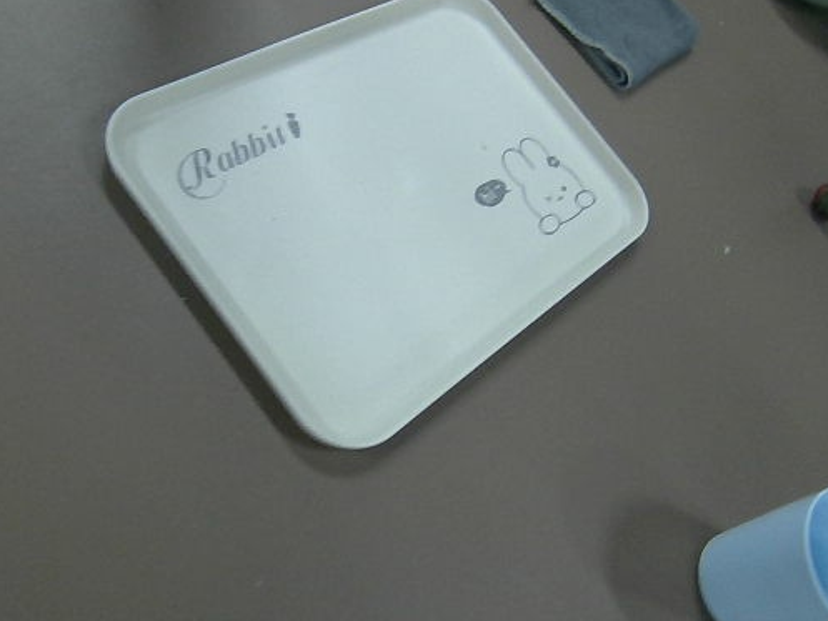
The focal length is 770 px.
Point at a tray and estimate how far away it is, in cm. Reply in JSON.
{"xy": [379, 190], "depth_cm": 45.8}
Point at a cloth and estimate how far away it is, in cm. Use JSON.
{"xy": [627, 25], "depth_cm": 60.7}
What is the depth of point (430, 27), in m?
0.53
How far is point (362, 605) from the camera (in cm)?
36.0
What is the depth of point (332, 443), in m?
0.38
